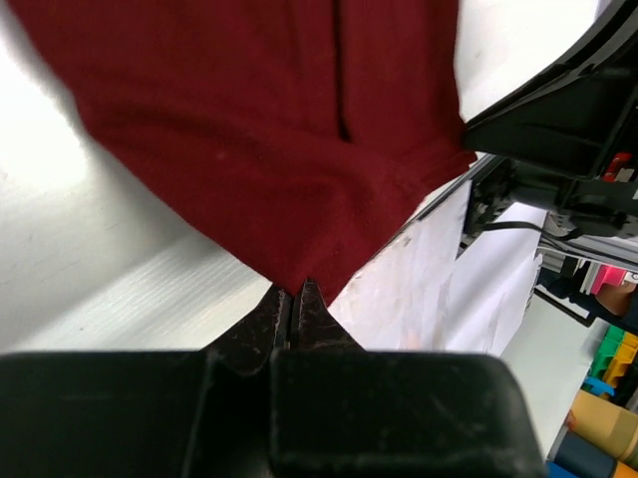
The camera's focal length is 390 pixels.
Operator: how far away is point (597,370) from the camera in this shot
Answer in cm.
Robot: 242.5
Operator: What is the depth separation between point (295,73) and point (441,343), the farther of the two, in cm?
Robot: 34.8
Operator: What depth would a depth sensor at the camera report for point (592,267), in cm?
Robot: 133.0
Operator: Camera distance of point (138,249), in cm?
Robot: 16.1
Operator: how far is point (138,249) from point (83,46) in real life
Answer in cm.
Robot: 7.6
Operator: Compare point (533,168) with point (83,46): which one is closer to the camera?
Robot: point (83,46)
